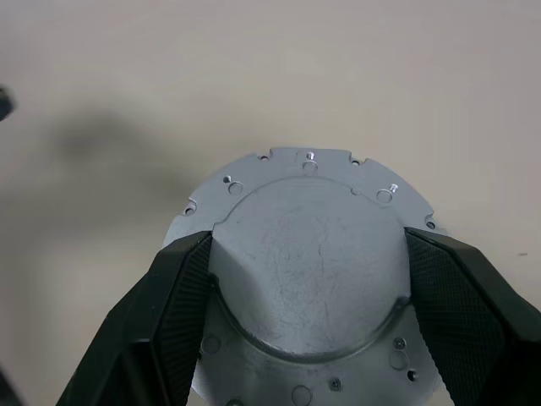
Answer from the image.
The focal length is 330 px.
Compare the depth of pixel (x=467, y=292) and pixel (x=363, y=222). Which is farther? pixel (x=363, y=222)
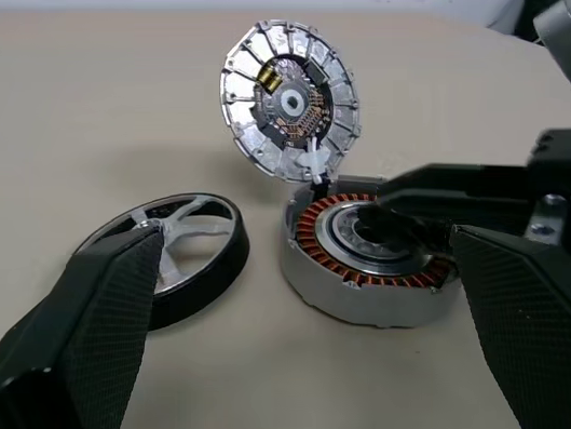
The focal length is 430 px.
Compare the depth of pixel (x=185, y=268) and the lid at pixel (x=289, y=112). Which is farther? lid at pixel (x=289, y=112)
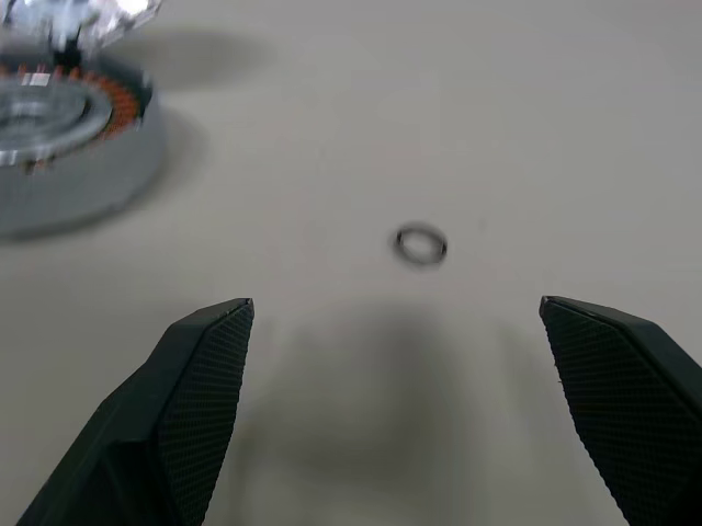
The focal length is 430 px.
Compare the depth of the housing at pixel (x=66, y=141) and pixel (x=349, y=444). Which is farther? housing at pixel (x=66, y=141)
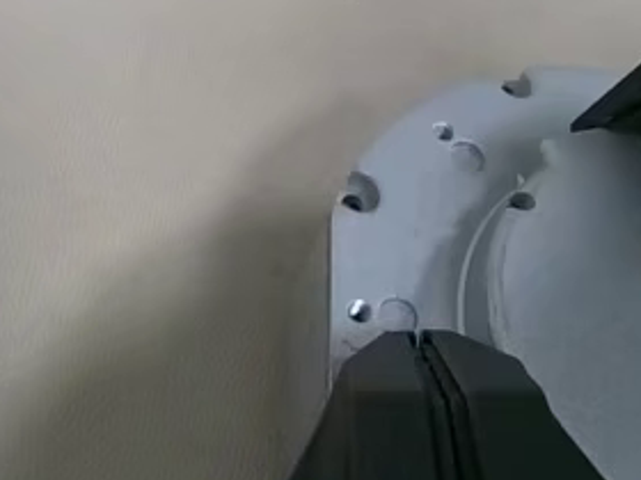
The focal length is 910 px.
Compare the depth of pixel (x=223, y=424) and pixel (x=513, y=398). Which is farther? pixel (x=223, y=424)
